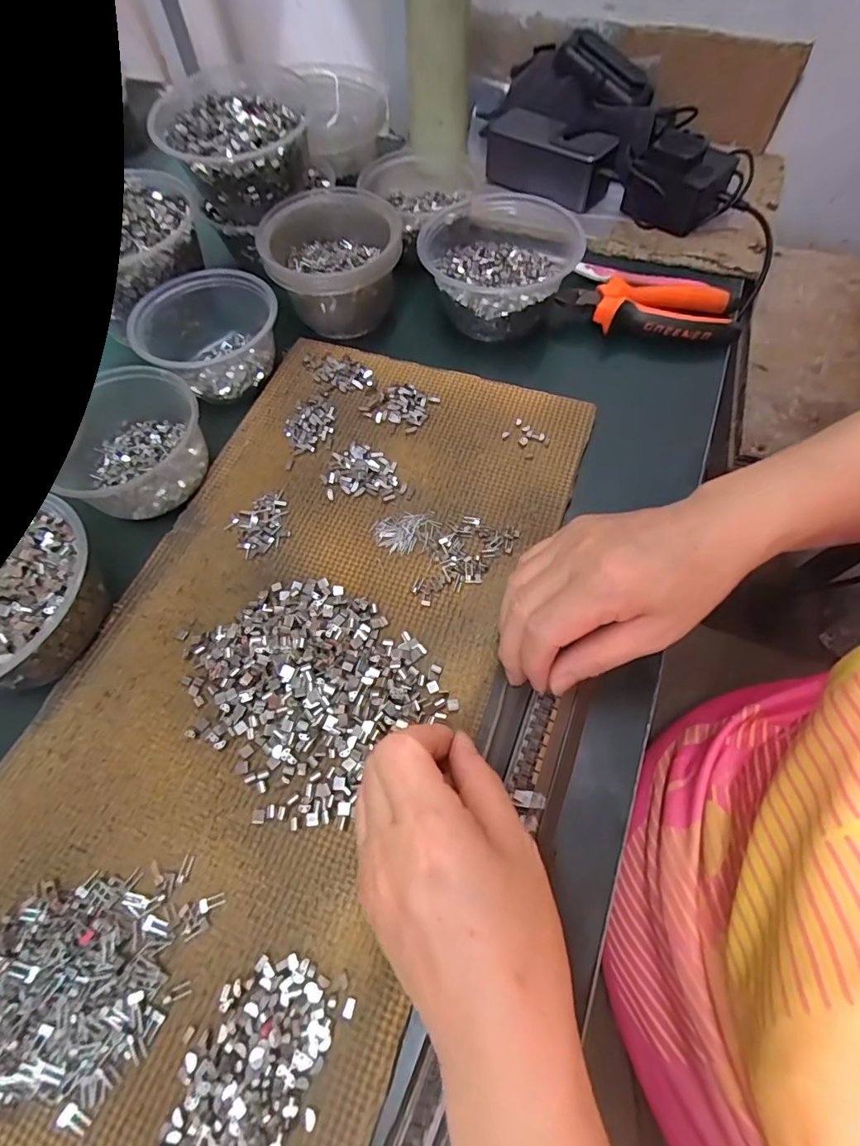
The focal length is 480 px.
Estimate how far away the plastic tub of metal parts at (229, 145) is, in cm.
42.1
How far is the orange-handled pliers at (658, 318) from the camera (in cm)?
43.2
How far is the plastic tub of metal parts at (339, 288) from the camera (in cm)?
42.5
